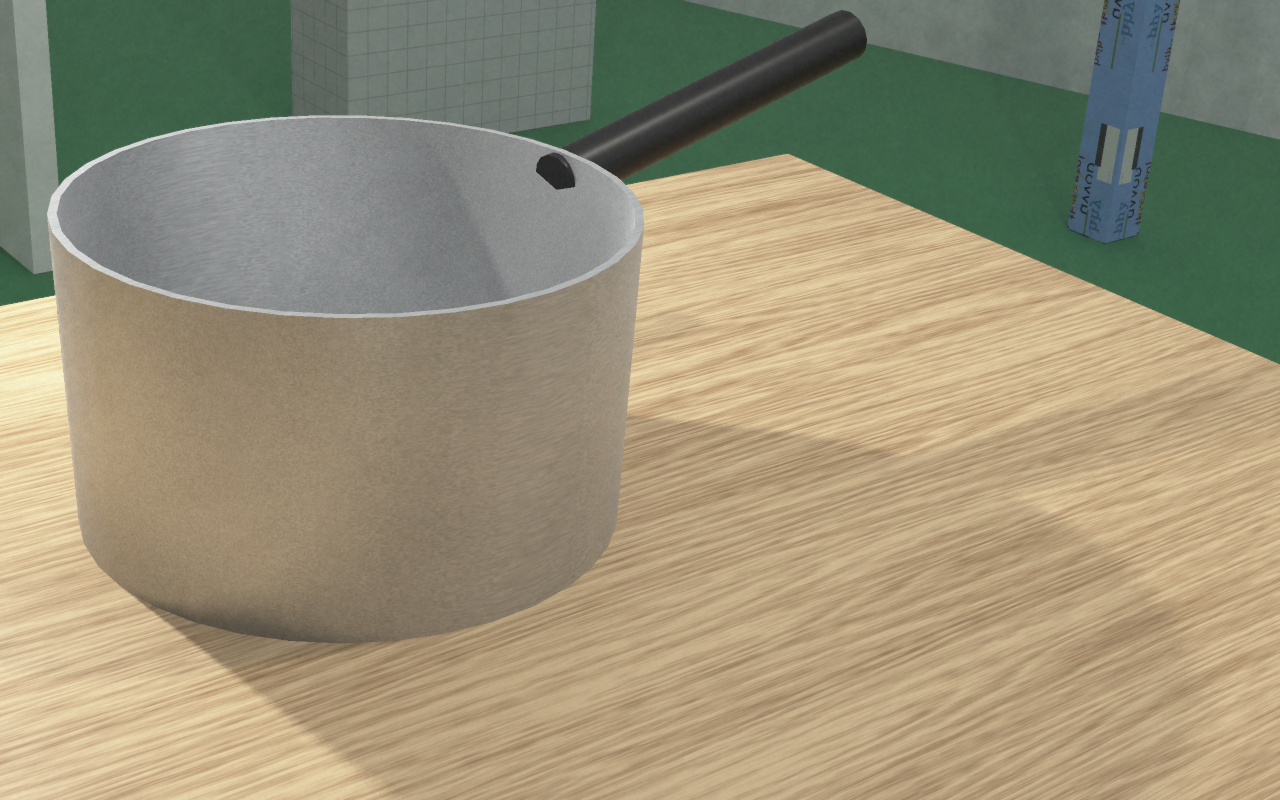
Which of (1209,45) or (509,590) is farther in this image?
(1209,45)

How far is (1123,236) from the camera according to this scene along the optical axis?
10.339ft

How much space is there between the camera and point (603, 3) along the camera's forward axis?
436.8 cm

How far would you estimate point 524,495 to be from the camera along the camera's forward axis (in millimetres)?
632

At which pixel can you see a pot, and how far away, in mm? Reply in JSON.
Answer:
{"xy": [367, 414], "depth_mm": 593}

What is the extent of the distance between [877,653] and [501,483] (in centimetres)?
13.6

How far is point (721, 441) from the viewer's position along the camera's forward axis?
77.8cm

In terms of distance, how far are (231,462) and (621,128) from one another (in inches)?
8.83

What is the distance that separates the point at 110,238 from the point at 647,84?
3157 mm

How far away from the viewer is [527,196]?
748mm

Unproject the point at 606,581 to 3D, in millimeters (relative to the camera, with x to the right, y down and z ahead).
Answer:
(-12, 63, 674)

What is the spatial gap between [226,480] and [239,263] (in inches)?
6.90

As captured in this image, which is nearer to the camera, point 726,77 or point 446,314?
point 446,314

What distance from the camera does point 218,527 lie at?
61.5cm

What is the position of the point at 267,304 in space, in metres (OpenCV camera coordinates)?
(-0.147, -0.038, 0.773)

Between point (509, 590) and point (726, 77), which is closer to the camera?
point (509, 590)

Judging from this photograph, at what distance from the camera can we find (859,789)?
1.885 feet

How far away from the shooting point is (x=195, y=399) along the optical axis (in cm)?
59.7
